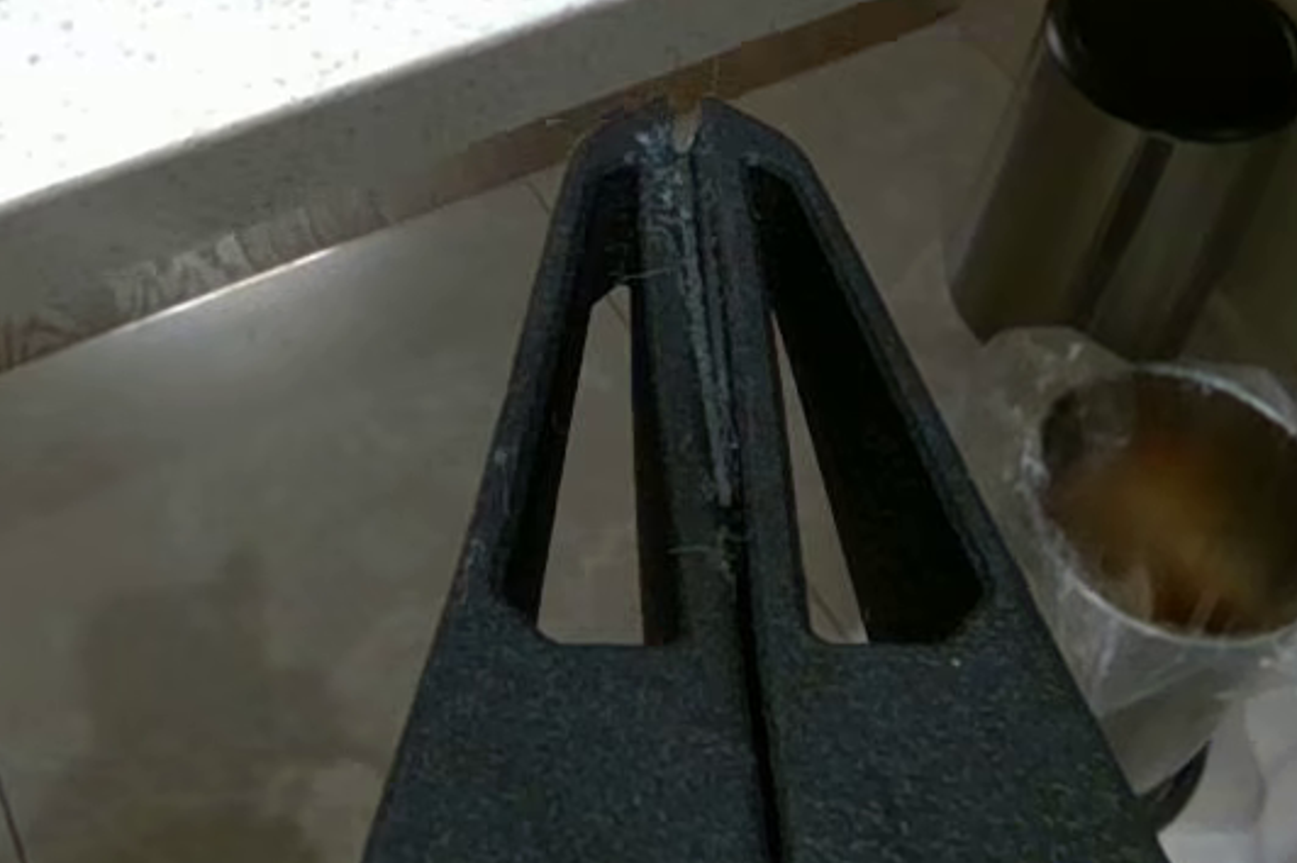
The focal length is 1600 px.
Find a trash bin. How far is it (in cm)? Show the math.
Pixel: (1169, 79)
Opposite edges: (1006, 118), (1249, 211)
Apparent size = √((1249 - 1006)² + (211 - 118)²) = 260 px
True size ≈ 19.8 cm
Distance from the camera = focal length · true size / apparent size = 1600 · 19.8 / 260 = 121.8 cm
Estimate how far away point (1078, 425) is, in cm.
101.6
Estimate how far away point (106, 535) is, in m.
1.257
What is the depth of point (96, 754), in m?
1.142
